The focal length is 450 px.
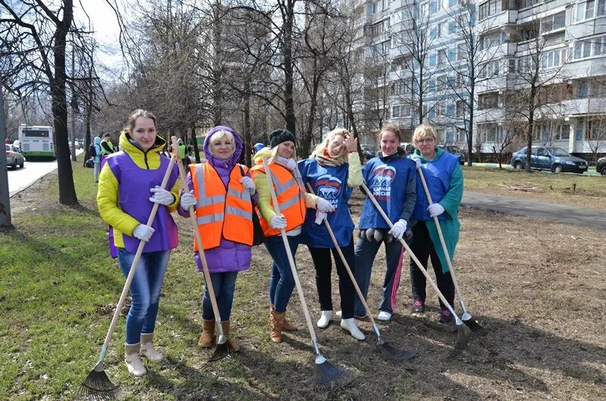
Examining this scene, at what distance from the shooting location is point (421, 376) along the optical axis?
3.43m

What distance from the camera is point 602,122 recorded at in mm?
24891

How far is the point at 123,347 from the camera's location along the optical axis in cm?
383

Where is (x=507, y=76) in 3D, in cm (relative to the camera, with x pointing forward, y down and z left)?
(3288, -909, -1505)

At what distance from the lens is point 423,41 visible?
25.0 meters

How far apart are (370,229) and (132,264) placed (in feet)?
6.95

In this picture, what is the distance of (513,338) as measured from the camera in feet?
13.4

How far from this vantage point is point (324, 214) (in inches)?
154

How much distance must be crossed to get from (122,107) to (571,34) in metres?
32.7

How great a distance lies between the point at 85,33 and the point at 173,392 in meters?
8.72

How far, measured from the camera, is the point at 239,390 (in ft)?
10.6

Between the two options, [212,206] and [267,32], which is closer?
[212,206]

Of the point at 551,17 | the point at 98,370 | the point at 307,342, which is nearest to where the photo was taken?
the point at 98,370

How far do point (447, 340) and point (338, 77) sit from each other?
12698mm

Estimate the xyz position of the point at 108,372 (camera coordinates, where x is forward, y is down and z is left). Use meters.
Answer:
(3.45, 1.33, 1.50)

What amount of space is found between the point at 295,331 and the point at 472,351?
1.57 metres

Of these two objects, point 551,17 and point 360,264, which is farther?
point 551,17

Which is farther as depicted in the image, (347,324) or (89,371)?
(347,324)

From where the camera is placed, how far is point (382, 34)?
40062 mm

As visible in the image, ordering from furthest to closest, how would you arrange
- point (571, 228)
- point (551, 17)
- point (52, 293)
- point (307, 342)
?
point (551, 17) → point (571, 228) → point (52, 293) → point (307, 342)

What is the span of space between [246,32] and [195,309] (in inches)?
276

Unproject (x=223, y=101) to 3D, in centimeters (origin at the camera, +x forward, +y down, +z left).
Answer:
(1062, -236, 188)

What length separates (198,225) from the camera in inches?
136
